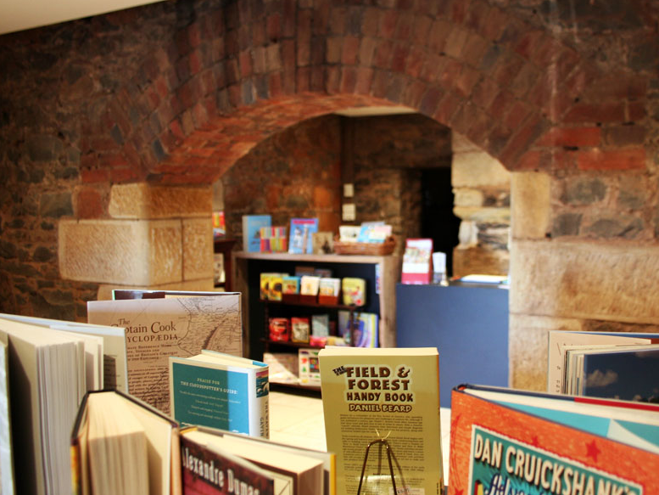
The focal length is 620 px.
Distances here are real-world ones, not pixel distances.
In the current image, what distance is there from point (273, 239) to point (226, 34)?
7.04 feet

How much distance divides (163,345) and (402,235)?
643 centimetres

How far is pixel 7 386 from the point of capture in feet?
3.43

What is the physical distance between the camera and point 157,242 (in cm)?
406

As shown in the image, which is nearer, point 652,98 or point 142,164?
point 652,98

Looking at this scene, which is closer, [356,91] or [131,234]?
[356,91]

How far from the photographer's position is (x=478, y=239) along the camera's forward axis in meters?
5.67

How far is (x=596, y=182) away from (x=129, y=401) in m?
2.34

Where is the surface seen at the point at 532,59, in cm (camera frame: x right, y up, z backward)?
(92, 86, -280)

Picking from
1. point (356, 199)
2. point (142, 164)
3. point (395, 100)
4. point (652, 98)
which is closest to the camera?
point (652, 98)

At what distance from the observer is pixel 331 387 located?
128 centimetres

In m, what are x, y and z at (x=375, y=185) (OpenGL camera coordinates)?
(0.59, 0.80, -7.94)

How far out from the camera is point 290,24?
11.0 feet

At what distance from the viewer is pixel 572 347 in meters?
1.26

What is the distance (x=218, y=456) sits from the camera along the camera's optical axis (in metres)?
0.88

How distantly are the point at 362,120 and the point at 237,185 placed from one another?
2.46 metres

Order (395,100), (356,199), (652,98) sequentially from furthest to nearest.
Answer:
1. (356,199)
2. (395,100)
3. (652,98)

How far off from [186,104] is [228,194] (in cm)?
253

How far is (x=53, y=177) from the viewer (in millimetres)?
4396

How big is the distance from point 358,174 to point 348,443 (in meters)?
6.92

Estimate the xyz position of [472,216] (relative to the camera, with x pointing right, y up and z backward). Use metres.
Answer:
(1.31, 0.28, -5.64)

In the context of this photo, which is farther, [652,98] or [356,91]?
[356,91]

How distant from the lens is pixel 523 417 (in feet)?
2.97
